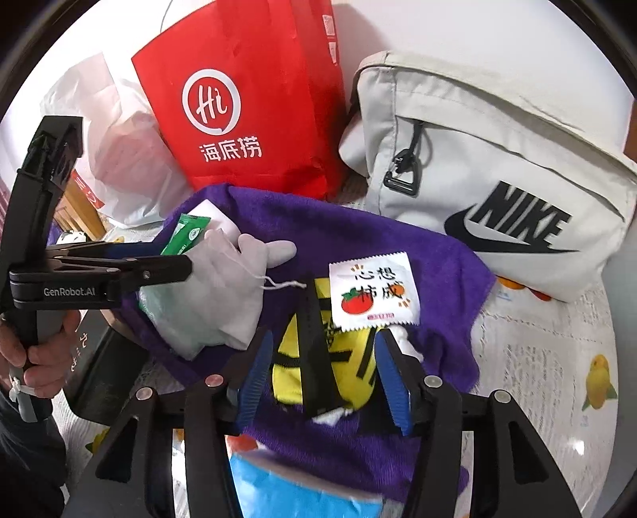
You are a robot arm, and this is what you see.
What is the distance between the camera and pixel (x=319, y=155), in cm?
23.7

Could you estimate how far pixel (x=442, y=286) is from the camera, in cm?
17.5

depth of pixel (x=301, y=390)
Report lengths in cm.
13.1

Does pixel (x=314, y=179) lie beyond 13 centimetres of the camera? True or false?
True.

Distance of pixel (x=264, y=360) from the lens, in cm?
9.4

